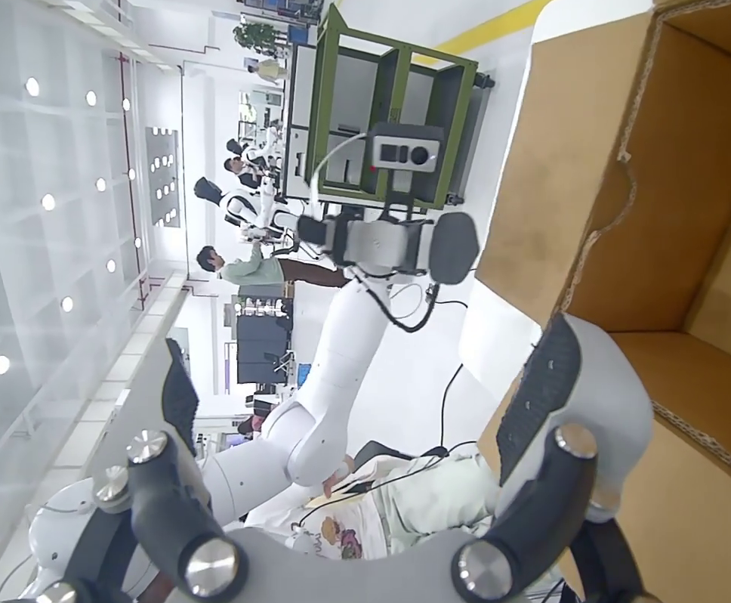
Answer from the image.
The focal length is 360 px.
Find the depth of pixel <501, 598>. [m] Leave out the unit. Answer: 0.050
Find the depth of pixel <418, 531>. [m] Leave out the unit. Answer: 0.894
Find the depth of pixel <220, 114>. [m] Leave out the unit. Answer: 5.913
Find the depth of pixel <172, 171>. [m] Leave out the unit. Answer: 6.259
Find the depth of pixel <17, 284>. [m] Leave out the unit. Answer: 4.215
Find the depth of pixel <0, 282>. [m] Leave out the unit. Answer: 4.038
